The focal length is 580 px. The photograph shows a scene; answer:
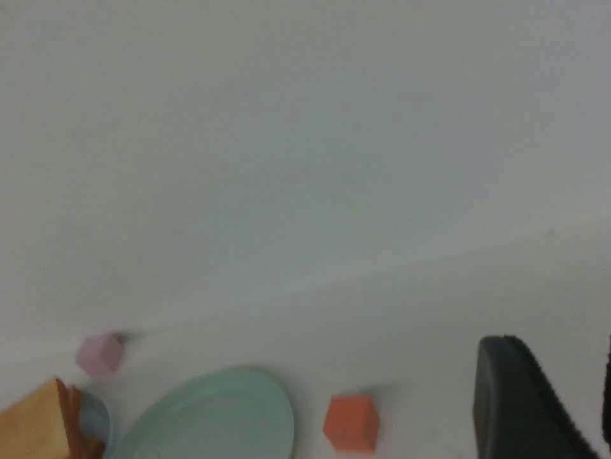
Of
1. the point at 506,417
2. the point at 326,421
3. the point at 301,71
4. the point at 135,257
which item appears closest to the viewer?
the point at 506,417

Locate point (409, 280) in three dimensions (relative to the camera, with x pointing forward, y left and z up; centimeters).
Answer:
(64.1, -11.7, -5.8)

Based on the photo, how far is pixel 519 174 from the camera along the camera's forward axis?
0.574 metres

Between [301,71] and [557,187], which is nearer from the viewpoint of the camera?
[301,71]

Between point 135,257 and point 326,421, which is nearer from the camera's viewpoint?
point 326,421

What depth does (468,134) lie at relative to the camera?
550 mm

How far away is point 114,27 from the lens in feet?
1.689

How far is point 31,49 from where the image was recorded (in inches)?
20.93

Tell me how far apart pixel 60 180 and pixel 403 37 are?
37.1cm

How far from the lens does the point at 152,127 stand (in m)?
0.567

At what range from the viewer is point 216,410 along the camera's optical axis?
0.590 metres

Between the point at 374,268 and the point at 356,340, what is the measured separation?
9.7 centimetres

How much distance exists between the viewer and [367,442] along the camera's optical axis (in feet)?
1.533

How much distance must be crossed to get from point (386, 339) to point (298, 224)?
0.153m

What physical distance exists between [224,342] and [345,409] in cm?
22.8

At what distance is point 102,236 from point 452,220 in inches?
15.01

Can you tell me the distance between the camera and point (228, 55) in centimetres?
52.0

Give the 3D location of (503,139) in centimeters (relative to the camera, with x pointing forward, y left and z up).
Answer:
(55.2, -19.1, 8.6)

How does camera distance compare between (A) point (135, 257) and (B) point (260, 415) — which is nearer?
(B) point (260, 415)

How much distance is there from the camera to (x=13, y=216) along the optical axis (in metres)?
0.638

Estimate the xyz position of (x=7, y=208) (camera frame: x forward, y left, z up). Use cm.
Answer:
(63.2, 31.6, 2.2)

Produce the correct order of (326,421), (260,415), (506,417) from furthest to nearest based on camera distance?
1. (260,415)
2. (326,421)
3. (506,417)

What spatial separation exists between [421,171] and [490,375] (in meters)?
0.497
